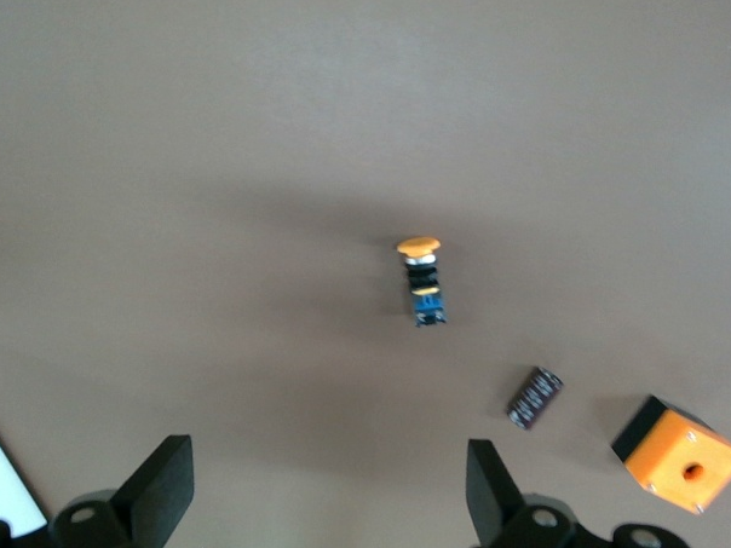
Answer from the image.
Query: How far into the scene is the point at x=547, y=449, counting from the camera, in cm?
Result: 52.1 centimetres
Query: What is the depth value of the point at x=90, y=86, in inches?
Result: 16.4 inches
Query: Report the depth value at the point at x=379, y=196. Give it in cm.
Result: 44.3 centimetres
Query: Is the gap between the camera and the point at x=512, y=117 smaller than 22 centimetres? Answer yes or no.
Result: No
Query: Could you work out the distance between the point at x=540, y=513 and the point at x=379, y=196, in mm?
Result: 365 millimetres
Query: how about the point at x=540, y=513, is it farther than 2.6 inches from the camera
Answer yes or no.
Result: Yes
